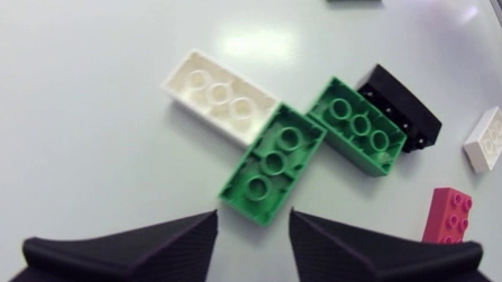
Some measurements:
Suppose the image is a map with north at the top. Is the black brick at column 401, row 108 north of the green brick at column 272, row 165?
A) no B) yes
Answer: B
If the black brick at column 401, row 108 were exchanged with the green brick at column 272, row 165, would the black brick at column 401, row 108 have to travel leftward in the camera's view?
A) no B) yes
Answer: B
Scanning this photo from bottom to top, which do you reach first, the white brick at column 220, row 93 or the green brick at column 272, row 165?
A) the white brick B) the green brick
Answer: B
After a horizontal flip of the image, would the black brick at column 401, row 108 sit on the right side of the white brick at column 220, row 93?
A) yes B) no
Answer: B
